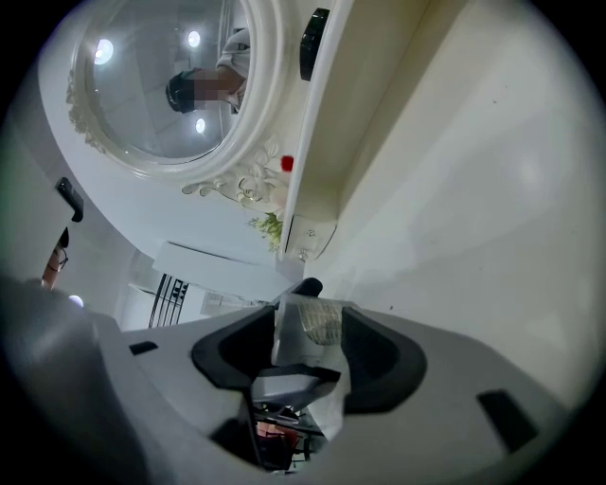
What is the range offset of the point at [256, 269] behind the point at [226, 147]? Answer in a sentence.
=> Along the optical axis, the point at [256, 269] lies beyond the point at [226, 147] by 79.3 centimetres.
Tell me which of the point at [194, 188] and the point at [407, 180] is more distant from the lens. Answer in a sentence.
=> Depth comparison of the point at [194, 188] and the point at [407, 180]: the farther is the point at [194, 188].
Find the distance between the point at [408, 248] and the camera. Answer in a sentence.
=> The estimated depth of the point at [408, 248] from the camera is 8.5 centimetres.
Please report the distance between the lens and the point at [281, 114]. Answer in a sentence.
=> Seen from the camera, the point at [281, 114] lies at a depth of 17.6 centimetres.
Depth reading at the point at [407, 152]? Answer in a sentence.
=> The distance between the camera and the point at [407, 152] comes out to 9.3 centimetres.
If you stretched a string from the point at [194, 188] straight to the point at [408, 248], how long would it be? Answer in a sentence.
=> The estimated distance from the point at [408, 248] to the point at [194, 188] is 47.0 centimetres.
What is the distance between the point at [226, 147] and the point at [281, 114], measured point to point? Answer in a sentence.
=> Taking depth into account, the point at [226, 147] and the point at [281, 114] are 11.8 centimetres apart.
